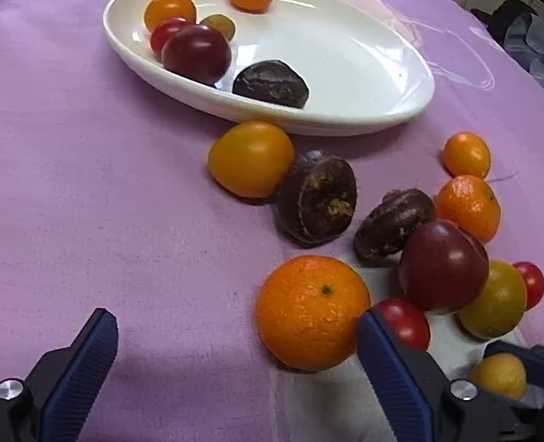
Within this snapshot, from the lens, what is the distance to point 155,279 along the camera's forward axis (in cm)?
14.8

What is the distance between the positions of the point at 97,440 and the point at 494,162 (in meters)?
0.326

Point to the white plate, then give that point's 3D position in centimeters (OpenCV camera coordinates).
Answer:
(363, 103), at (6.7, -8.4, 25.6)

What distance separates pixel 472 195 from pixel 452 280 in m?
0.085

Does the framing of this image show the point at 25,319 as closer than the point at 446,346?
Yes

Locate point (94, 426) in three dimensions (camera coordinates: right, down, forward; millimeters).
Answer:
(-61, 73, 107)

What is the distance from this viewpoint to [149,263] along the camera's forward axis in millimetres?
152

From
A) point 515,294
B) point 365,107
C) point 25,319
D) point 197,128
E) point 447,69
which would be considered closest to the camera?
point 25,319

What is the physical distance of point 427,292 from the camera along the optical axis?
134 mm

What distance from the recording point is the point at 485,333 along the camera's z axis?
0.156 m

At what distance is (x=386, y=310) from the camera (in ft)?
0.458

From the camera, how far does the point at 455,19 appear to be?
486 mm

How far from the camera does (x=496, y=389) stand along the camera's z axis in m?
0.124

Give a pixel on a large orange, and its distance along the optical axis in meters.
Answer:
(310, 310), 0.124 meters

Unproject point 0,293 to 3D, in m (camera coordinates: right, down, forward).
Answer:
(-0.111, 0.030, 0.123)

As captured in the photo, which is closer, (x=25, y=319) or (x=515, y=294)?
(x=25, y=319)

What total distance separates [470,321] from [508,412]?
0.097 meters

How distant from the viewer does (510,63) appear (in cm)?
44.6

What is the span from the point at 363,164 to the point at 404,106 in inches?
2.31
